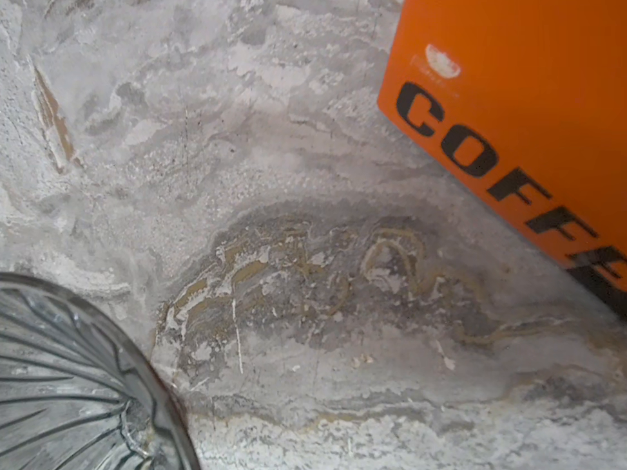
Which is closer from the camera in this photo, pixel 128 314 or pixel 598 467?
pixel 598 467

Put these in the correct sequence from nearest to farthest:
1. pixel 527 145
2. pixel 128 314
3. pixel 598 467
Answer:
1. pixel 527 145
2. pixel 598 467
3. pixel 128 314

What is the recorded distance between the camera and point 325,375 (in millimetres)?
158

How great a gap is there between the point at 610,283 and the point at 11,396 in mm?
227

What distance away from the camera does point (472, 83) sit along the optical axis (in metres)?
0.116

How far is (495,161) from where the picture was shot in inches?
5.25

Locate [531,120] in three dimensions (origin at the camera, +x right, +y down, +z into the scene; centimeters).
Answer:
(4.4, -2.2, 11.0)

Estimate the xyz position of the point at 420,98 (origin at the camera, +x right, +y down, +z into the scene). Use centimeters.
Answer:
(2.7, -3.5, 13.7)

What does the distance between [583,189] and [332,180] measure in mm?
74

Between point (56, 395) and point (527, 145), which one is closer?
point (527, 145)

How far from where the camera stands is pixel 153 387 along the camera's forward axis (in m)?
0.164

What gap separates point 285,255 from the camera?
0.542 feet

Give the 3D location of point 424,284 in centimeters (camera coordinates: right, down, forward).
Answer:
(3.5, 1.6, 15.9)

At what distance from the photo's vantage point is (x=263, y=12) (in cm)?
17.8

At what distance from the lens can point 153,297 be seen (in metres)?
0.169

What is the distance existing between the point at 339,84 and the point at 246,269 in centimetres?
7.2

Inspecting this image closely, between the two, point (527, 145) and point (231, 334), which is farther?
point (231, 334)

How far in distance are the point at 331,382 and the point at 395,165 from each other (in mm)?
75

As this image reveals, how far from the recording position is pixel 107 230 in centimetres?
17.5

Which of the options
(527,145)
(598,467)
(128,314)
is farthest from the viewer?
(128,314)

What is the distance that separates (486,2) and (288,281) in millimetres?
97

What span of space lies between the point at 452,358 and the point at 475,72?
0.276 ft

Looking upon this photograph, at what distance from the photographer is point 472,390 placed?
0.153 metres
